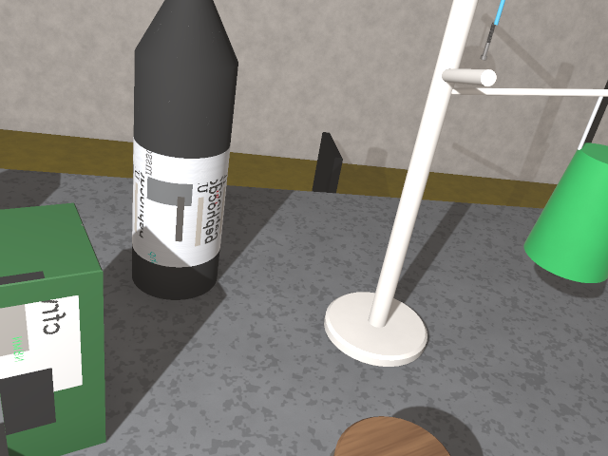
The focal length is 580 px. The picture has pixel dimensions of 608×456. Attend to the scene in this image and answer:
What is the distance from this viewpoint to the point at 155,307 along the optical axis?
22.51 inches

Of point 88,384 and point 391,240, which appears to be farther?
point 391,240

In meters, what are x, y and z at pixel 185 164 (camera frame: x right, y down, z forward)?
(-0.104, -0.055, 0.513)

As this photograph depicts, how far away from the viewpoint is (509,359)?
585mm

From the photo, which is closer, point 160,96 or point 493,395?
point 160,96

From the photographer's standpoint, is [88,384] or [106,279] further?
[106,279]

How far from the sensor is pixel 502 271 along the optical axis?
73.6 cm

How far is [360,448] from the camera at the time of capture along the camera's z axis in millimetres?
330

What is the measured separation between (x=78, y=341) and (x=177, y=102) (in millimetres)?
212

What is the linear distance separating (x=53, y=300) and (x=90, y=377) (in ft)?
0.235

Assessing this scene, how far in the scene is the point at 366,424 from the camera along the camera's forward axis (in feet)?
1.138

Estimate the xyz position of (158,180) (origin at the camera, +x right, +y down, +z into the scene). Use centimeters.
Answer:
(-13.0, -4.3, 52.1)

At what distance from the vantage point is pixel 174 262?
56.3 cm

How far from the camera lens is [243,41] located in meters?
2.827

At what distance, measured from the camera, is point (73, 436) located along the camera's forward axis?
0.413 meters

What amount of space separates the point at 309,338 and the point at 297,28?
2503mm

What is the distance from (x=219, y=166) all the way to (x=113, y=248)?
0.190 metres
